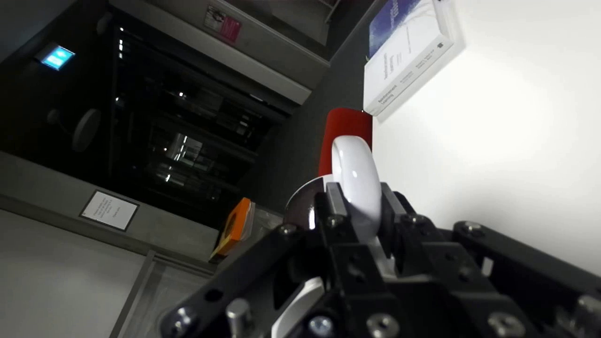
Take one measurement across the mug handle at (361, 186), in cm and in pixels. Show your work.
True size ≈ 1.9 cm
Edges: (343, 192), (379, 181)
Size in pixels = √((379 - 343)² + (192 - 181)²) = 38 px
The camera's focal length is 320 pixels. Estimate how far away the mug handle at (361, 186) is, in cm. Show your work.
Distance from the camera = focal length × true size / size in pixels = 320 × 1.9 / 38 = 16.0 cm
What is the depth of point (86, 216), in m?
2.187
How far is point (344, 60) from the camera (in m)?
3.806
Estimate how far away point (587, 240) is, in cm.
30.4
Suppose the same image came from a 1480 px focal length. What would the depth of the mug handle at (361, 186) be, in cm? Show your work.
Distance from the camera = focal length × true size / size in pixels = 1480 × 1.9 / 38 = 74.0 cm
